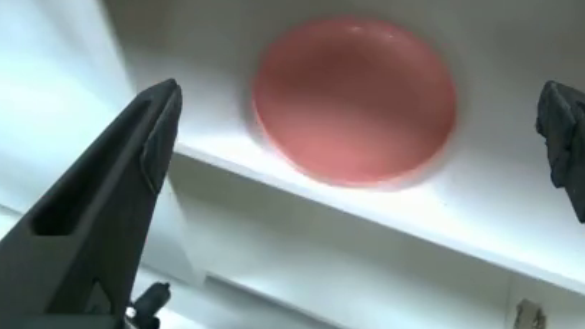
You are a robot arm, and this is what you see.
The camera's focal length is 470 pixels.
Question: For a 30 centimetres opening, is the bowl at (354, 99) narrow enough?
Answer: yes

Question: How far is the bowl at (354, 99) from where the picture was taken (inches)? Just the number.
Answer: 14.4

